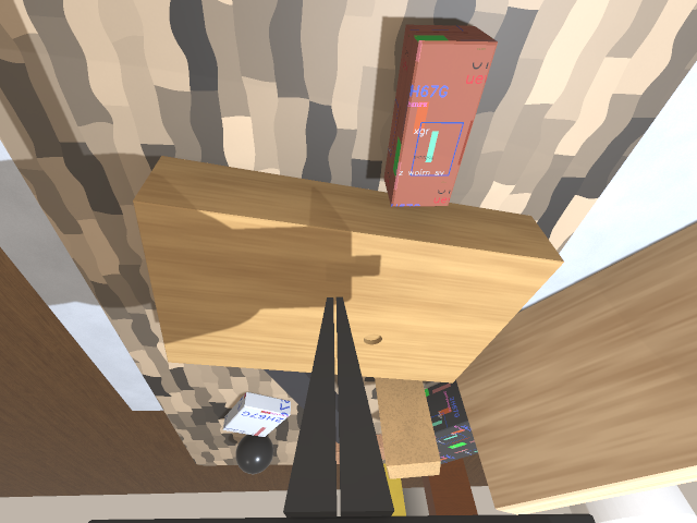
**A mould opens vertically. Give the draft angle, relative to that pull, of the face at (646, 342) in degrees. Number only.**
0

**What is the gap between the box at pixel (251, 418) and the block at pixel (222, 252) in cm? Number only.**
12

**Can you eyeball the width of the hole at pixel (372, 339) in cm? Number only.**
1

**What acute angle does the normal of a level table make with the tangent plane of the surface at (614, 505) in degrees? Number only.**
0

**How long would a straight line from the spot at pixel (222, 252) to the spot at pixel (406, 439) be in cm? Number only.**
19

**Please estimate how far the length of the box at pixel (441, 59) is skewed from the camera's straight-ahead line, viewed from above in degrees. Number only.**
7

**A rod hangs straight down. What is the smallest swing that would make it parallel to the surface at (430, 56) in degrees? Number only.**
90

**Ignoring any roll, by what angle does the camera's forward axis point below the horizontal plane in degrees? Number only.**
45

